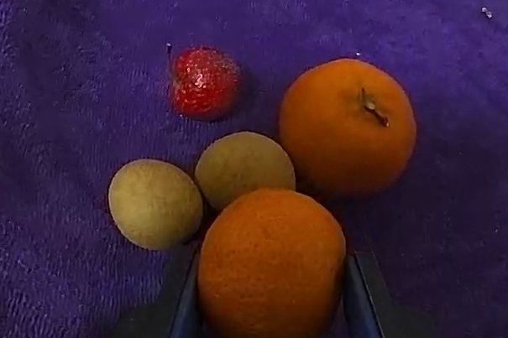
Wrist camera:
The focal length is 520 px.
Determine the physical width of the red fruit at (205, 76). Give it in cm. Tell me briefly. Maybe 2.1 centimeters.
